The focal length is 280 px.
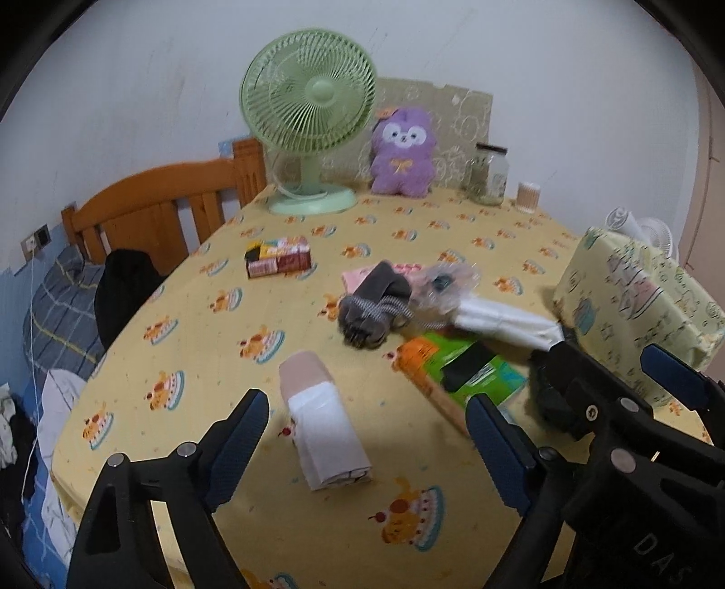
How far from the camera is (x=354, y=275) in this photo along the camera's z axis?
11.32 inches

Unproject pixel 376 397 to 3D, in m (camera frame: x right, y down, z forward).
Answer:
(0.007, 0.053, 0.180)

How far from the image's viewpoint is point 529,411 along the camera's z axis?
164 mm

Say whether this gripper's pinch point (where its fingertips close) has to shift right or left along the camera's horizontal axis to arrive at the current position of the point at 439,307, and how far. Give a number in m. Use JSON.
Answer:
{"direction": "right", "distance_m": 0.048}

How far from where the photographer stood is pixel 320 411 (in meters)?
0.154

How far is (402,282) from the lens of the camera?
198 mm

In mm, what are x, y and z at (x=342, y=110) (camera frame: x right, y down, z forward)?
(-35, -316, 341)

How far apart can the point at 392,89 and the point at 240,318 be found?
2.028ft

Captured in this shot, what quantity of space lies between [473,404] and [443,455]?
64mm

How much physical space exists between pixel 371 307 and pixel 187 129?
30.22 inches

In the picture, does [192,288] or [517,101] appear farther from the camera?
[517,101]

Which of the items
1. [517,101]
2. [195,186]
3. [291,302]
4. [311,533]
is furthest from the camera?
[195,186]

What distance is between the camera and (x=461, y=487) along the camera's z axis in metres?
0.129

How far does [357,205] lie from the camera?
497 mm

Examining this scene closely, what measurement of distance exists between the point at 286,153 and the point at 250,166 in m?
0.294

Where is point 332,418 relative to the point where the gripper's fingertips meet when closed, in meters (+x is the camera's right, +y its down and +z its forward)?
(-0.019, 0.023, 0.020)

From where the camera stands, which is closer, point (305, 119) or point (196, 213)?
point (305, 119)

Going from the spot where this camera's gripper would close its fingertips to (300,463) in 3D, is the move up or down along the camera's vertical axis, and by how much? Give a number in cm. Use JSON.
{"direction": "down", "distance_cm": 4.9}

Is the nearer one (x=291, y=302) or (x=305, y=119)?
(x=291, y=302)

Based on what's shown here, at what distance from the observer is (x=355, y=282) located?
10.79 inches

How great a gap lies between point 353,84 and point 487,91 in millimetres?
409

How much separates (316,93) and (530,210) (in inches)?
20.89

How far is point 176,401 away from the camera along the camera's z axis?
165 mm

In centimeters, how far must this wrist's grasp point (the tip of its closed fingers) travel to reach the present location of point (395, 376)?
6.7

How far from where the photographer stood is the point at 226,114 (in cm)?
50.7

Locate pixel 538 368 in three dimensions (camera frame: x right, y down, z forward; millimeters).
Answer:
(140, 42, 193)

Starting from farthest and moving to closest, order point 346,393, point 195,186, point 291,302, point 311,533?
point 195,186 → point 291,302 → point 346,393 → point 311,533
